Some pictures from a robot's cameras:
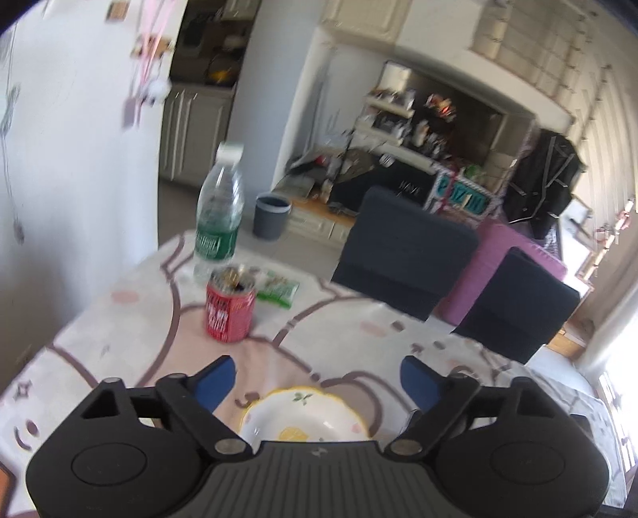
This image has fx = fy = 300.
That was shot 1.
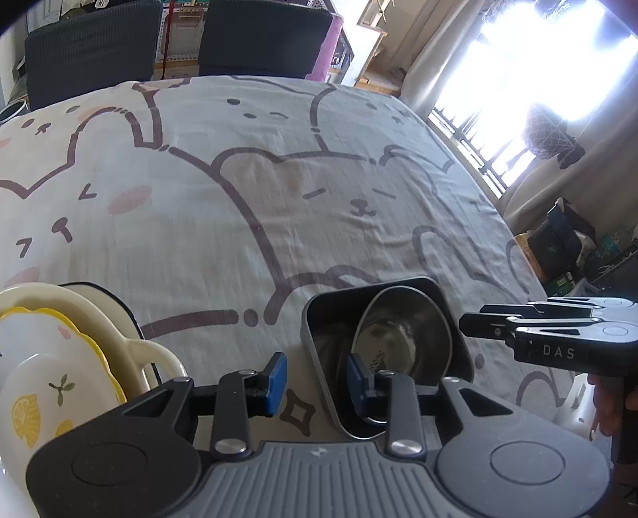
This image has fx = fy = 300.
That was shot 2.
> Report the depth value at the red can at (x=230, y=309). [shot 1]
The camera is 36.2cm from the red can at (x=230, y=309).
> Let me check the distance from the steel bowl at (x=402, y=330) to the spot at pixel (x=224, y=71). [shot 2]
Somewhere around 95.1cm.
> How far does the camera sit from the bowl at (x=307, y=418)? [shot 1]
Close to 33.9cm.
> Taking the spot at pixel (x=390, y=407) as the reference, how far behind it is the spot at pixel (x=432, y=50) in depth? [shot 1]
Just about 81.2cm.
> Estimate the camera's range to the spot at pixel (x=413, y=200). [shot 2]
Roughly 38.2cm.
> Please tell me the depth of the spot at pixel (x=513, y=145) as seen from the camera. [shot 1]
Roughly 152.0cm from the viewpoint.
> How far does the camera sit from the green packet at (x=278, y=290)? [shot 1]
Looks like 51.5cm.
